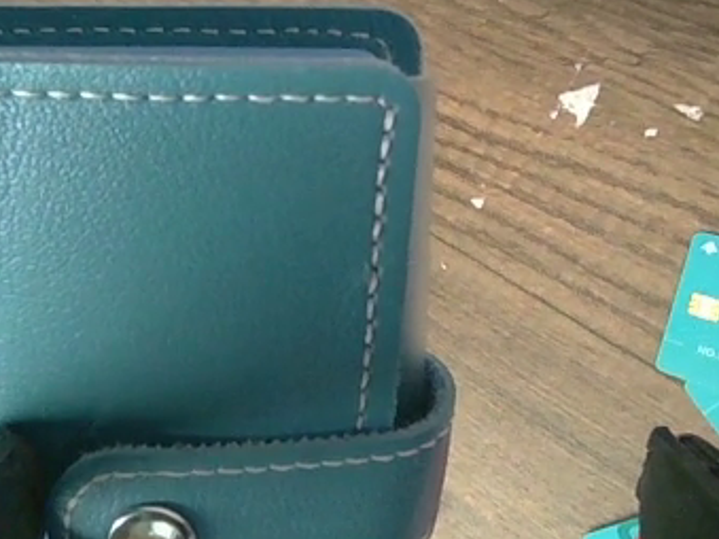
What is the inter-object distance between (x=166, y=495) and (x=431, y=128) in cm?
4.9

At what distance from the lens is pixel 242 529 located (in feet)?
0.306

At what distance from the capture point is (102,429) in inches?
3.69

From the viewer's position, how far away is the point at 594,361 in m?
0.325

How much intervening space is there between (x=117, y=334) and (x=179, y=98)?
2.7 centimetres

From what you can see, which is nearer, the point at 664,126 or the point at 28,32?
the point at 28,32

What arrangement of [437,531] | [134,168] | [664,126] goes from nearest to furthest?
1. [134,168]
2. [664,126]
3. [437,531]

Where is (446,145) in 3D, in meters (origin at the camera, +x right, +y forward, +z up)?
(0.038, 0.360, 0.054)

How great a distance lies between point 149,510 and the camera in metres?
0.093

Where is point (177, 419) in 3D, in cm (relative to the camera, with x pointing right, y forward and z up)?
(-2.0, 9.3, -1.6)

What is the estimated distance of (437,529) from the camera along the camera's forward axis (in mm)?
345

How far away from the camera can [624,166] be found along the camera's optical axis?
0.327m

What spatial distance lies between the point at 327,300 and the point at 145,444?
0.092 feet

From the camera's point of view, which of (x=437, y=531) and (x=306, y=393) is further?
(x=437, y=531)

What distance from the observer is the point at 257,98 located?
0.075 meters

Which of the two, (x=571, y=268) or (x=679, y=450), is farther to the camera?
(x=571, y=268)

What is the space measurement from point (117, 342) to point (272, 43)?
0.117 feet

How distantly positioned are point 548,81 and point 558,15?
29 millimetres

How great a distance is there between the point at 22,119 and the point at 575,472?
0.289 meters

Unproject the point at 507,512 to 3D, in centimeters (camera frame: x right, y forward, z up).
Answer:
(5.7, 33.4, -9.3)

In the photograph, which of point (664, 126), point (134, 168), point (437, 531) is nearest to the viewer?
point (134, 168)

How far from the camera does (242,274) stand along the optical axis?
84mm

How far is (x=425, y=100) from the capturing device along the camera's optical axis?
0.079 metres
